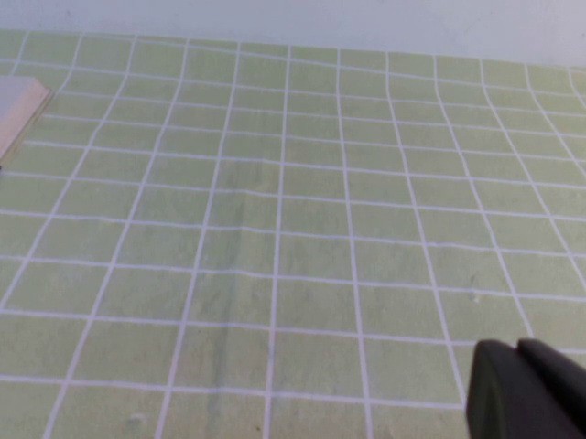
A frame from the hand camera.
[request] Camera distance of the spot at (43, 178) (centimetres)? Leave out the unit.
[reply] 38.0
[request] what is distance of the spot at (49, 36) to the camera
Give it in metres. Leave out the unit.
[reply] 0.522
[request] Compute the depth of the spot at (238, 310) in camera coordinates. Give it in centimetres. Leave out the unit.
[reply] 30.7
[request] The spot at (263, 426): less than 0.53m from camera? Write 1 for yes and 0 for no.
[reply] 1
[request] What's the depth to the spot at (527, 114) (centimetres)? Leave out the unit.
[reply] 50.1
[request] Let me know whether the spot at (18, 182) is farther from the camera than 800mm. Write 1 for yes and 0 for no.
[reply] 0
